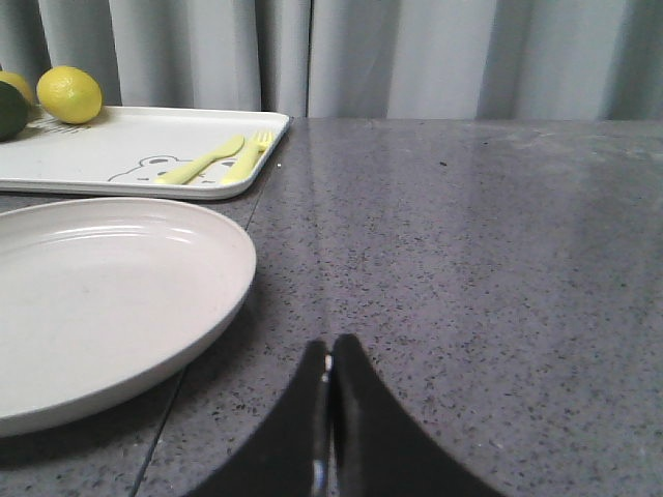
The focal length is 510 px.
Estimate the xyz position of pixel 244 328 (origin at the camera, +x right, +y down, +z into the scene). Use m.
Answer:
(-0.043, 0.048, 0.265)

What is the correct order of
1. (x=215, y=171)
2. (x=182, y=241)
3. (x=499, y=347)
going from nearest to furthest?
1. (x=499, y=347)
2. (x=182, y=241)
3. (x=215, y=171)

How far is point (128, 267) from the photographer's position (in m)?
0.316

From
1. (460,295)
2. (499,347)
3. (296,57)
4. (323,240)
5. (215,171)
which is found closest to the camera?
(499,347)

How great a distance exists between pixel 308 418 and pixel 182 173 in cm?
40.0

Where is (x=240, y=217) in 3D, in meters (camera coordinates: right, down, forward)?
(-0.067, -0.014, 0.390)

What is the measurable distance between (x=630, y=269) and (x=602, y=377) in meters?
0.120

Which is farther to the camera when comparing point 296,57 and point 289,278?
point 296,57

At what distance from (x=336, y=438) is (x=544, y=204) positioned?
0.377m

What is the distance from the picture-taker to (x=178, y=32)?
2.220 ft

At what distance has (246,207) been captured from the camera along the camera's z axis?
408 millimetres

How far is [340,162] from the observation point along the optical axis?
0.518 m

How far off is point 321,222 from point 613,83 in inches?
19.89

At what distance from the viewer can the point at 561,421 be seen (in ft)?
0.689

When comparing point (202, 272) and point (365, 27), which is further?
point (365, 27)

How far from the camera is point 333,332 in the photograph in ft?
0.858

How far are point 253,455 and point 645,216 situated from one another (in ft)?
1.375

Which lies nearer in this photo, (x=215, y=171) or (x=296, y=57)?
(x=215, y=171)

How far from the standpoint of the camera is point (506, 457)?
7.65 inches

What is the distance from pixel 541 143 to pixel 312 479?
1.940 feet

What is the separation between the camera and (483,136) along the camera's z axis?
610 mm

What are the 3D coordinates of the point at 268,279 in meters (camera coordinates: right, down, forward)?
(-0.036, 0.026, 0.309)

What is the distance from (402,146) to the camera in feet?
1.871
